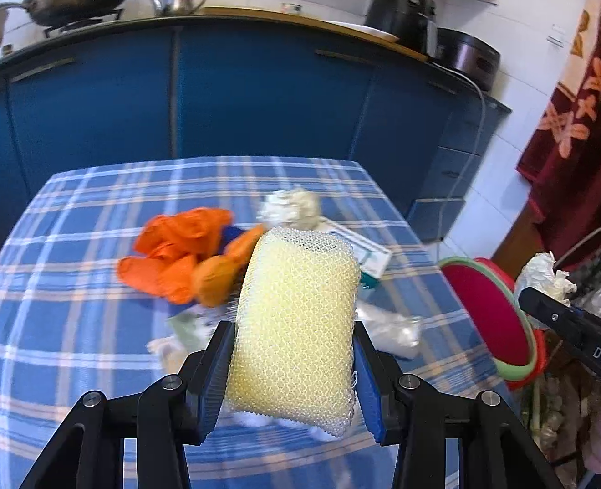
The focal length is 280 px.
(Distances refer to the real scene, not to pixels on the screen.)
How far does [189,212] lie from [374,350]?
6.53 inches

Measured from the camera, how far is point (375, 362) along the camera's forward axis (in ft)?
0.274

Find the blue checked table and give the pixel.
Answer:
[49,353]

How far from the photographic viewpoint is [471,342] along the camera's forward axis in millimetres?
240

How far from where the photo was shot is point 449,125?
0.826 metres

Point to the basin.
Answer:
[491,312]

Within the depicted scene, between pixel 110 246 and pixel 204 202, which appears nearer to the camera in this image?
pixel 110 246

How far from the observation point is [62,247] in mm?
228

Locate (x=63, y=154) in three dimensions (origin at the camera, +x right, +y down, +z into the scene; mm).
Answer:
(-495, -197, 413)

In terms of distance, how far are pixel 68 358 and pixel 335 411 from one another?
8.18 inches

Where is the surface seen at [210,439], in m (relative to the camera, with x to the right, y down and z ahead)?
(-0.058, 0.125, 0.144)

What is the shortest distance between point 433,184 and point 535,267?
0.955 m

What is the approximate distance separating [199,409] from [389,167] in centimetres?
90.4

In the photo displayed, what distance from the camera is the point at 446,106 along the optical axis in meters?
0.761

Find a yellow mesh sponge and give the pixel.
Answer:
[300, 321]

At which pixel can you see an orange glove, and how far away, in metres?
[181, 253], 0.194 metres

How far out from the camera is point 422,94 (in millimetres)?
696

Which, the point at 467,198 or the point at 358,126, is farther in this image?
the point at 467,198

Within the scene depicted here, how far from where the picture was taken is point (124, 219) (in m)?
0.279

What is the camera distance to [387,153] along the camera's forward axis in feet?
2.651

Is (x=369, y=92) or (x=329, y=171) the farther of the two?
(x=369, y=92)
